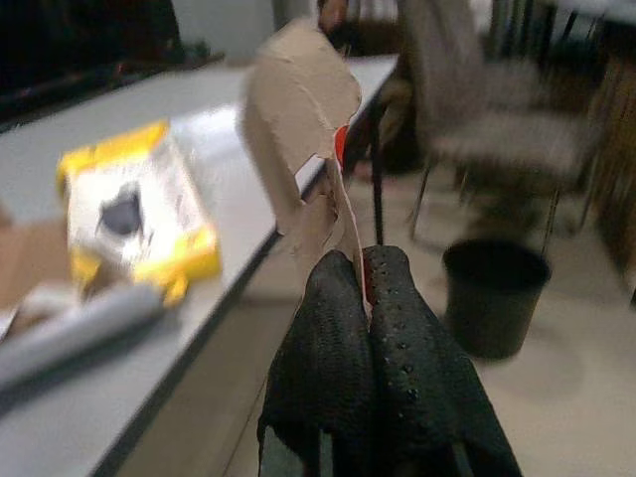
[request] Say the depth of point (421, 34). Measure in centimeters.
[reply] 110.6 cm
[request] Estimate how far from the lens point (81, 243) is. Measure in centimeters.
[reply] 27.3 cm
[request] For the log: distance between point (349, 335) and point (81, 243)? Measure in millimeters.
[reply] 270 mm
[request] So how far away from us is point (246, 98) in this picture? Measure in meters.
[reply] 0.134 m
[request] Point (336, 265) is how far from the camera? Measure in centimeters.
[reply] 8.2 cm
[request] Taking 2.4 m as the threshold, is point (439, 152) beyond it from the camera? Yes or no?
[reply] No
